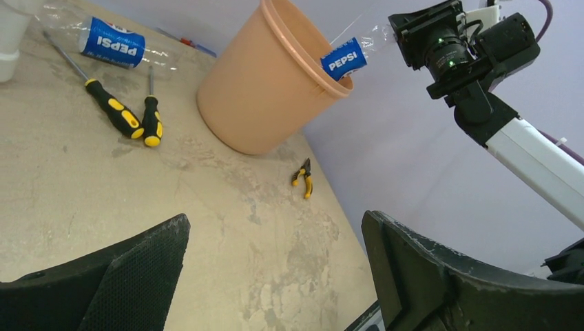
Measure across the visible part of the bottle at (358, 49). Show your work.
True span ≈ 5.4 cm
Opposite edges: (351, 38), (367, 63)
Span in the image = √((367 - 351)² + (63 - 38)²) = 30 px
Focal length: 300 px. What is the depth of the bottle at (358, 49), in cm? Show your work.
Distance from the camera = focal length · true span / span in the image = 300 · 5.4 / 30 = 54.0 cm
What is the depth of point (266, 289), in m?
0.476
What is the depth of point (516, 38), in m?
0.380
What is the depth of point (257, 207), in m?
0.571
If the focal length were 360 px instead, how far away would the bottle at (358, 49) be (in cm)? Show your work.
Distance from the camera = focal length · true span / span in the image = 360 · 5.4 / 30 = 64.8 cm
